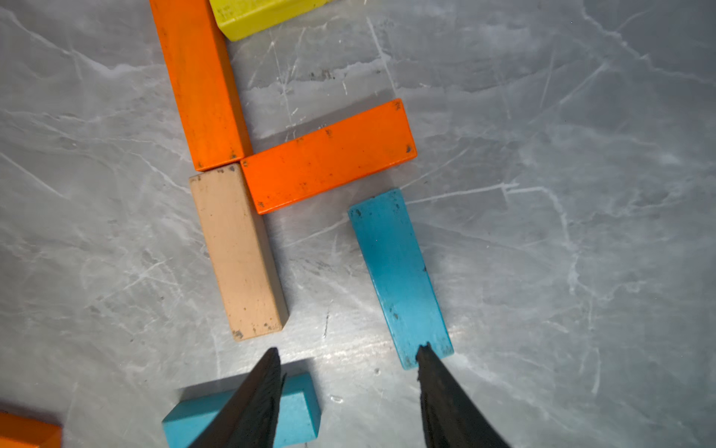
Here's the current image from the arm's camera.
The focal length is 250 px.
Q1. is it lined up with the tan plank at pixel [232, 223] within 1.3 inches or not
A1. no

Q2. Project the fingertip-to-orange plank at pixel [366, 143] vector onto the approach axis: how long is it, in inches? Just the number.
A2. 2.8

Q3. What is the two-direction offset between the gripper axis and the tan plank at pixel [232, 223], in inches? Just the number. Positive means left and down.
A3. (+2.6, -1.0)

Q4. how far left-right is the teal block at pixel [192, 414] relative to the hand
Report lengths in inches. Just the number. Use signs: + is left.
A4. +3.8

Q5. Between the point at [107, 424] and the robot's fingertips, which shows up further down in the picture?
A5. the point at [107, 424]

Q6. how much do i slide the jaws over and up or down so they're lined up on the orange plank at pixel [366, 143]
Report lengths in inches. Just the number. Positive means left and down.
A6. (-0.3, -2.4)

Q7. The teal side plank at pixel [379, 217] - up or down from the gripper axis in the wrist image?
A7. up

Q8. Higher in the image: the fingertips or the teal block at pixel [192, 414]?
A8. the fingertips

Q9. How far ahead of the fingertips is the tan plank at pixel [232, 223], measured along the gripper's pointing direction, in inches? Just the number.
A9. 2.3

